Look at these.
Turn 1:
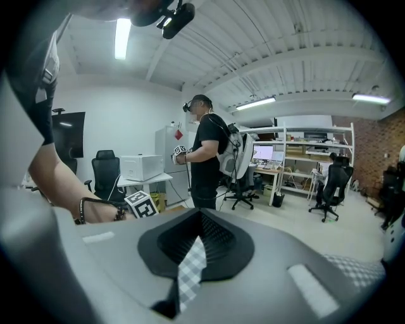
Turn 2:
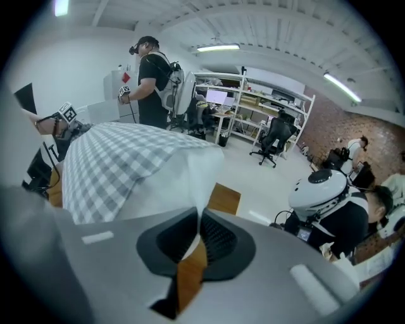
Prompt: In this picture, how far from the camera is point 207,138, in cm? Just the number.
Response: 217.4

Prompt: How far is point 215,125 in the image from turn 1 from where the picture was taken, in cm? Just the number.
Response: 65.7

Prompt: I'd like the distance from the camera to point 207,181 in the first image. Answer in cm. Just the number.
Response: 74.3

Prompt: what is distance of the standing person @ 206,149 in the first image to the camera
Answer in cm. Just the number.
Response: 62.8

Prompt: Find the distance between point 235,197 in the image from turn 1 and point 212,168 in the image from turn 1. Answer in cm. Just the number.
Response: 122.5

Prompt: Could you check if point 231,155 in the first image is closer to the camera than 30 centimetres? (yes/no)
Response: no

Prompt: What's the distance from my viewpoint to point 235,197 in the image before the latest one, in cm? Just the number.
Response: 163.9

